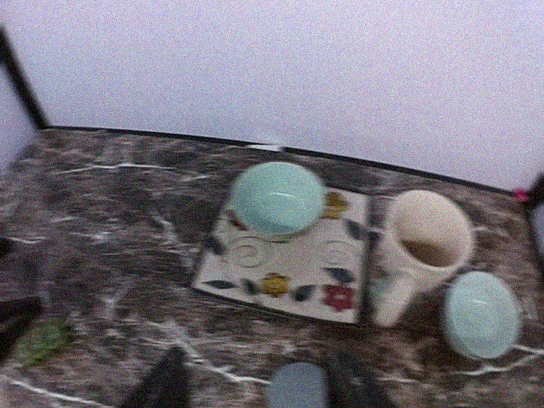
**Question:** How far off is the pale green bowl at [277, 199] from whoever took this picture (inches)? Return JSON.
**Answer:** {"answer_in": 16.4}

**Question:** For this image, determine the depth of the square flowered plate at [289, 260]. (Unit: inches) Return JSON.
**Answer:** {"answer_in": 15.5}

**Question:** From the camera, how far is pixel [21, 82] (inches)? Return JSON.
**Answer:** {"answer_in": 21.7}

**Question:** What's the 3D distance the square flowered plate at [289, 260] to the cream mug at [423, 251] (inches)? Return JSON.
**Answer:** {"answer_in": 6.7}

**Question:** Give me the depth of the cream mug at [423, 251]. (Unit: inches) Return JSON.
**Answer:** {"answer_in": 12.8}

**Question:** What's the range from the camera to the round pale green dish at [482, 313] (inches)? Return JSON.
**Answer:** {"answer_in": 12.6}

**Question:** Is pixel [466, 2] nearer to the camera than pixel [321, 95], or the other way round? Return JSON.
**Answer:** {"answer": "pixel [466, 2]"}

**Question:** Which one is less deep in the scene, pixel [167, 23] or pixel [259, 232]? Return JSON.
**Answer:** {"answer": "pixel [259, 232]"}

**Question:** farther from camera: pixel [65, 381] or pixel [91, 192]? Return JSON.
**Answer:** {"answer": "pixel [91, 192]"}

